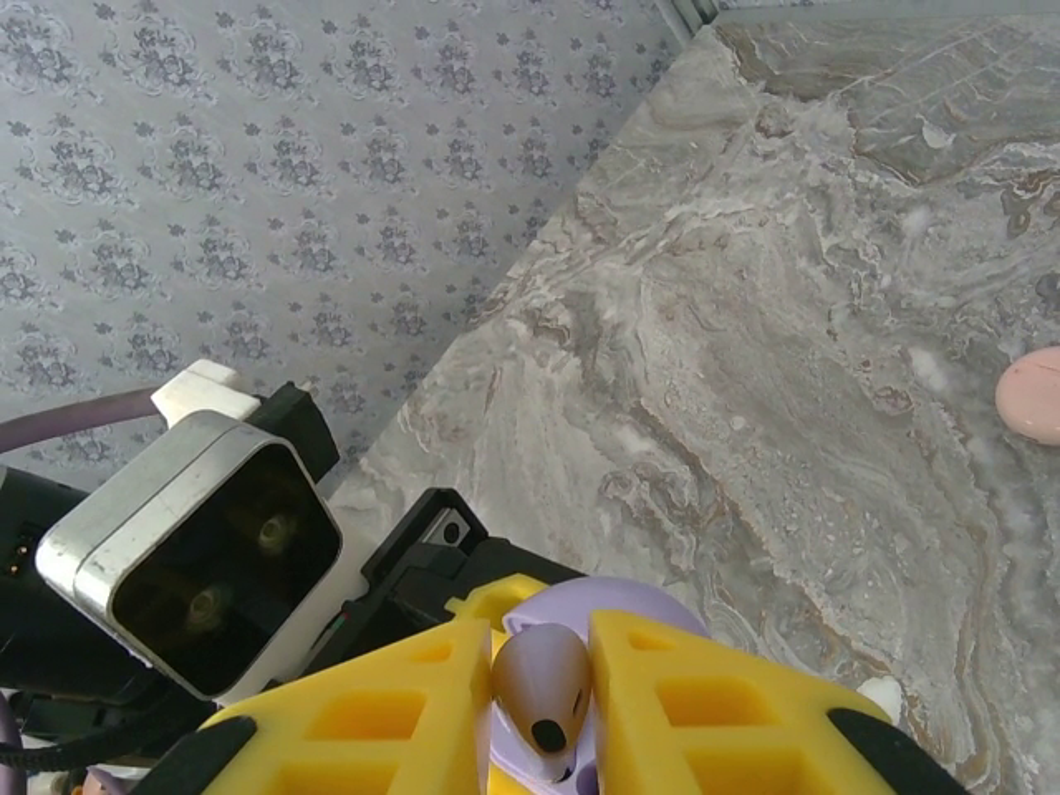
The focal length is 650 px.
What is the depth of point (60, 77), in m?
0.507
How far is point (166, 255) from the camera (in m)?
0.592
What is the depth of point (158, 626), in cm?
11.5
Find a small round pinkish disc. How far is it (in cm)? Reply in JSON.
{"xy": [1029, 388], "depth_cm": 30.8}
